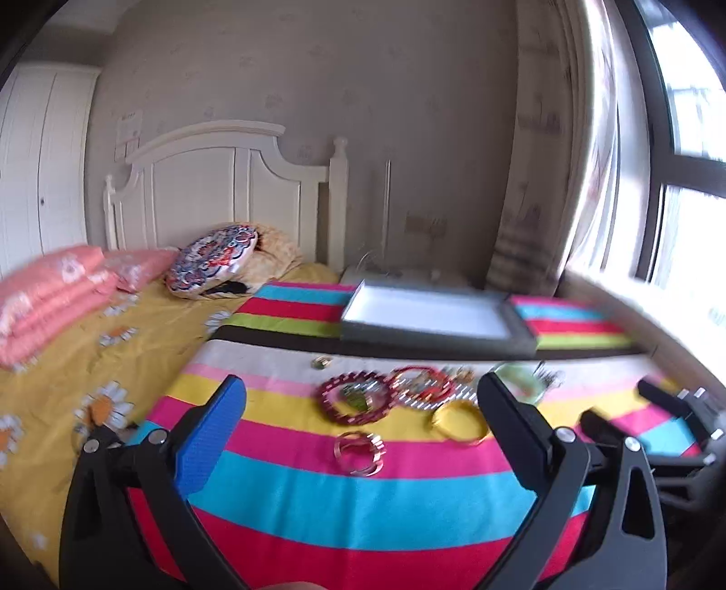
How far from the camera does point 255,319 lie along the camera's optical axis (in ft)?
1.427

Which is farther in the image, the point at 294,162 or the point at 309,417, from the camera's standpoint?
the point at 294,162

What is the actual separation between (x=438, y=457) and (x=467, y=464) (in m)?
0.028

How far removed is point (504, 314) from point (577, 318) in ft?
0.689

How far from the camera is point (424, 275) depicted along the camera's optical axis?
1.136 meters

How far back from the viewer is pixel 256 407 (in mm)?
260

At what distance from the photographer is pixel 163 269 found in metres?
1.073

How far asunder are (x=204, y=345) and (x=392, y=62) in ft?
4.189

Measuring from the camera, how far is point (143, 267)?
0.967m

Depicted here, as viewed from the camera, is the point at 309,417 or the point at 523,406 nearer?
the point at 523,406

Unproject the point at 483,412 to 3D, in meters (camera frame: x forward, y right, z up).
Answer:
(0.101, 0.050, -0.047)

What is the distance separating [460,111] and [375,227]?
0.660m

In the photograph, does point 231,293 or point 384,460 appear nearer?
point 384,460

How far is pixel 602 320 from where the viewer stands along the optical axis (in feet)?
1.554

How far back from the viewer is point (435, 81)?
91.6 cm

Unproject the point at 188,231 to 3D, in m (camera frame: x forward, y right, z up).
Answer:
(1.194, -0.881, 0.343)

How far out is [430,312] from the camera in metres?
0.487
